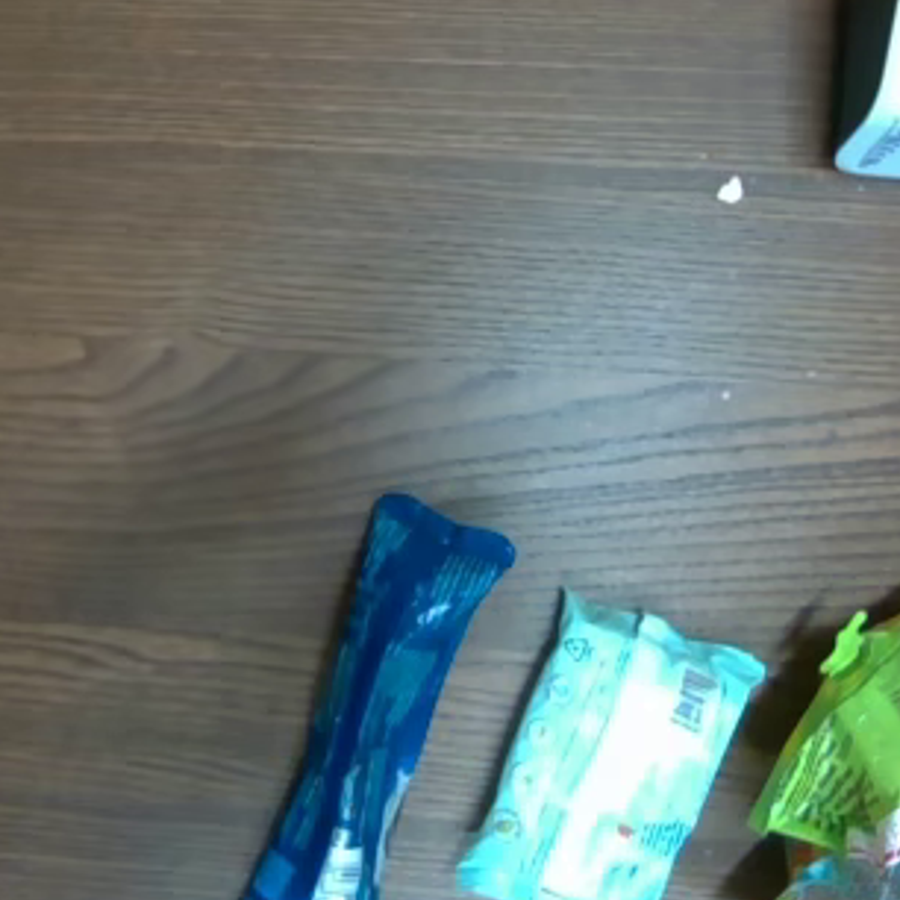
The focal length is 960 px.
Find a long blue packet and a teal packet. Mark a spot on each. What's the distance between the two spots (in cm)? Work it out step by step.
Long blue packet: at (439, 563), depth ≈ 37.7 cm
Teal packet: at (639, 695), depth ≈ 37.5 cm
Gap in the image plane ≈ 9.4 cm
Depth gap = 37.7 - 37.5 = 0.2 cm
Total distance = sqrt(gap in the image plane^2 + depth gap^2) = sqrt(9.4^2 + 0.2^2) = 9.4 cm
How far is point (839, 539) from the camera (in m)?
0.41
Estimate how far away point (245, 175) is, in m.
0.42
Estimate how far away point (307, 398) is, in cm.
41.6
